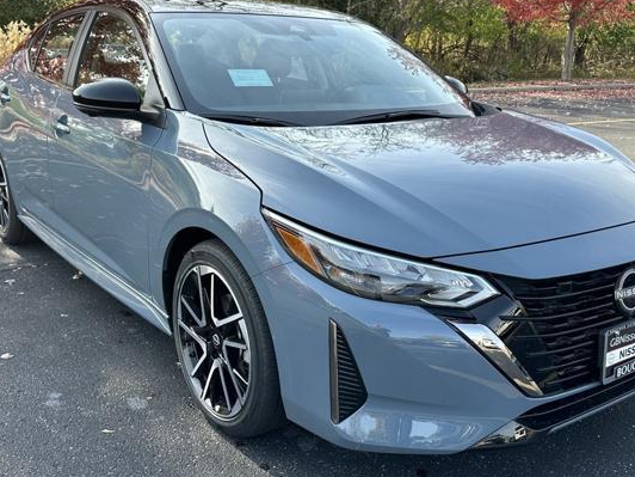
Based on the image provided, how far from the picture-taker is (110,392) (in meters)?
3.05

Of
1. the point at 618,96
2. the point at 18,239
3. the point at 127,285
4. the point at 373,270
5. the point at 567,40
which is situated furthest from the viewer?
the point at 567,40

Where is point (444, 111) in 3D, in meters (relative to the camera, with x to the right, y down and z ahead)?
(0.62, -0.61, 3.40)

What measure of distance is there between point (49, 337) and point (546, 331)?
2.53 m

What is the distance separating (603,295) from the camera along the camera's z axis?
2197 millimetres

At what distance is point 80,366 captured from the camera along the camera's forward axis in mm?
3283

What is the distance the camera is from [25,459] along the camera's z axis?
2.57 metres

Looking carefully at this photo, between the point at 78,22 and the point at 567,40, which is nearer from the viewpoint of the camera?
the point at 78,22

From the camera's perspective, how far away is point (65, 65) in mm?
3969

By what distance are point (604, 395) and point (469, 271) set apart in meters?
0.68

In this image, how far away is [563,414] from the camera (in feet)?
7.20

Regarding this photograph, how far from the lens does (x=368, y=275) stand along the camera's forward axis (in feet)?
6.89

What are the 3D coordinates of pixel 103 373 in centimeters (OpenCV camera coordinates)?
(-98, 62, 322)

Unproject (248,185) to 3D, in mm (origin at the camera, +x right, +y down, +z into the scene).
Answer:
(-235, -180, 2413)

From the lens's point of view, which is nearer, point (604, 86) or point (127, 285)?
point (127, 285)

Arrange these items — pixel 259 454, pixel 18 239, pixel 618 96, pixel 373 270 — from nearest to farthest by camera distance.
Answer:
pixel 373 270
pixel 259 454
pixel 18 239
pixel 618 96

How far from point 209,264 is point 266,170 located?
42 centimetres

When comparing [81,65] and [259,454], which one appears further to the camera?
[81,65]

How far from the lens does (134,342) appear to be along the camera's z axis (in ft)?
11.6

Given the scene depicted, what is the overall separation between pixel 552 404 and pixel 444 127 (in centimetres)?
139

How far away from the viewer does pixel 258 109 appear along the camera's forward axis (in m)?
2.98

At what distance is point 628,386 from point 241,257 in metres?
1.39

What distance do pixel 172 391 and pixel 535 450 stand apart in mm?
1534
